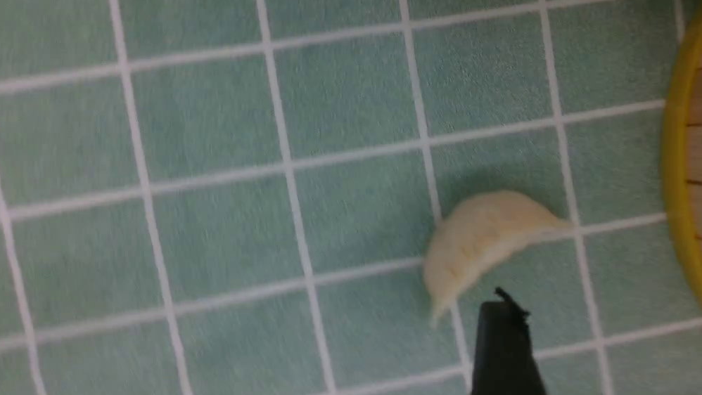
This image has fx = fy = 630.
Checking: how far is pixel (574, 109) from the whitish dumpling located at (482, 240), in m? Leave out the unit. 0.060
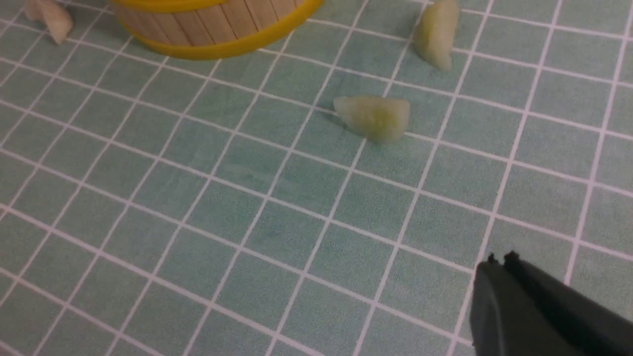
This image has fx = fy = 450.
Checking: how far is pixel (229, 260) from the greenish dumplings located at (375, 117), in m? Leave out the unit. 0.137
